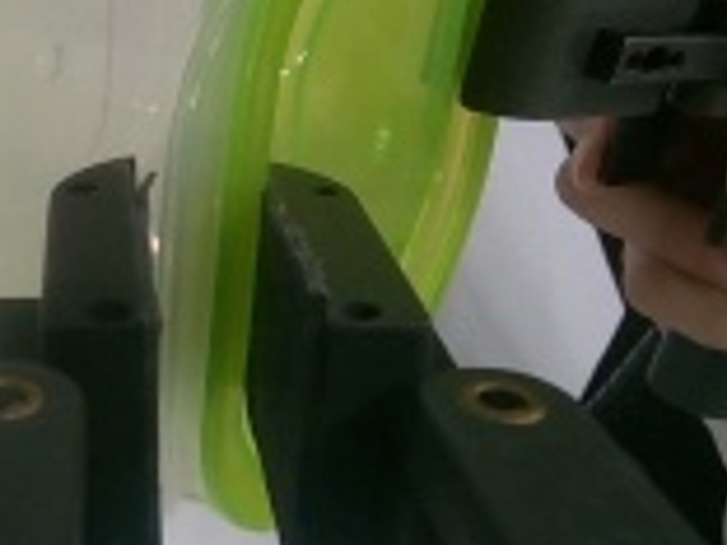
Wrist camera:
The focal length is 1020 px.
### which one is more distant pixel <319, 146> or pixel <309, 398>
pixel <319, 146>

### Work out how far pixel <351, 384> is from the camera's viewpoint. (Unit: millimetres) Roughly is fine. Say it as you would aloud.
eighty-four millimetres

### From the camera's point of view, is pixel <323, 62> or pixel <258, 20> farther away?
pixel <323, 62>

### Tell me how far into the scene pixel <230, 151> sits, measured from the camera. (Unit: millimetres) Roughly is fine. Say it as you would aloud.
one hundred three millimetres

### From the camera, how far is pixel <500, 235> (millimetres)? Roughly is fine. Say it as you would aloud.
four hundred nineteen millimetres

### How far from pixel <230, 151> is pixel <323, 62> (millimetres)? Roughly is fine. Say it as you would aloud.
fifty-five millimetres

